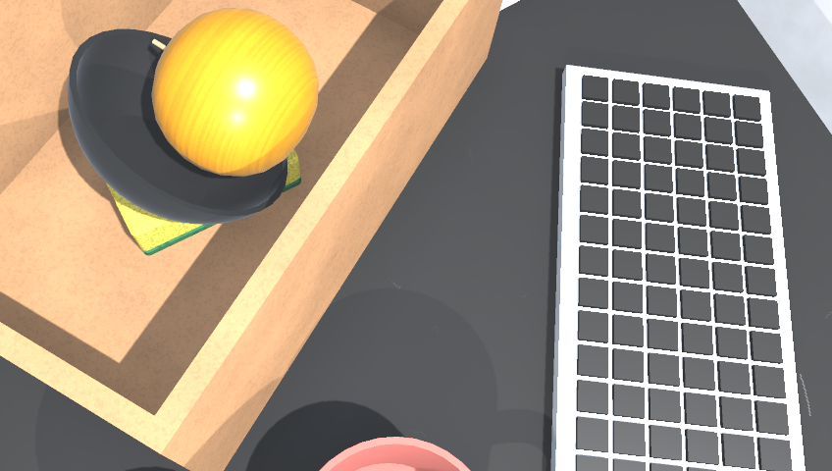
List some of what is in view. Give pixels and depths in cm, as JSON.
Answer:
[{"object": "keyboard", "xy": [670, 281], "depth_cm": 42.9}]

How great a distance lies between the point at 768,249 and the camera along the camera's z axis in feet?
1.447

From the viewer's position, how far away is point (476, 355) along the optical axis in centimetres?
42.2

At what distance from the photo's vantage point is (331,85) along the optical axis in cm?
47.7

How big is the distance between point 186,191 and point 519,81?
0.221m

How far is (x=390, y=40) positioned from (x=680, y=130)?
7.36 inches

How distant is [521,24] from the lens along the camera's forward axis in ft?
1.673

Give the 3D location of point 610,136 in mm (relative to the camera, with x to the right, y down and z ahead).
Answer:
(117, -59, 465)

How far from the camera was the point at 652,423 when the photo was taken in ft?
1.315

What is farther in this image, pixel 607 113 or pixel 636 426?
pixel 607 113

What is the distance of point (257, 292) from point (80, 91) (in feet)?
0.464

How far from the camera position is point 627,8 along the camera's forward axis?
1.712ft

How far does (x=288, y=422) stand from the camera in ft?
1.313

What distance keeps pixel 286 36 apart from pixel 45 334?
20.1 cm

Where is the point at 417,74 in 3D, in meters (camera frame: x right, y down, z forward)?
(0.001, -0.072, 0.346)

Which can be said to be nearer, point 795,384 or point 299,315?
point 299,315

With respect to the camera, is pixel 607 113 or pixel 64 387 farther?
pixel 607 113

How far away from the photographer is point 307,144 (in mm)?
460
